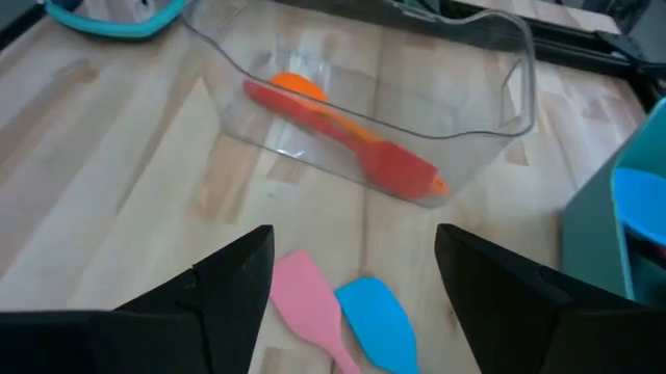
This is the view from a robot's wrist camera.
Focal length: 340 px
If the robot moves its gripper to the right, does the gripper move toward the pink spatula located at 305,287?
no
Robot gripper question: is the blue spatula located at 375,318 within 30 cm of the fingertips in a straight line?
yes
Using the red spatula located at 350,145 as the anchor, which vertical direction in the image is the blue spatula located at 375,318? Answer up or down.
down
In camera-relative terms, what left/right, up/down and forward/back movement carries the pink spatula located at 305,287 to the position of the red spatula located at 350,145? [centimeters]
3.3 cm right, 10.4 cm up, 2.4 cm forward
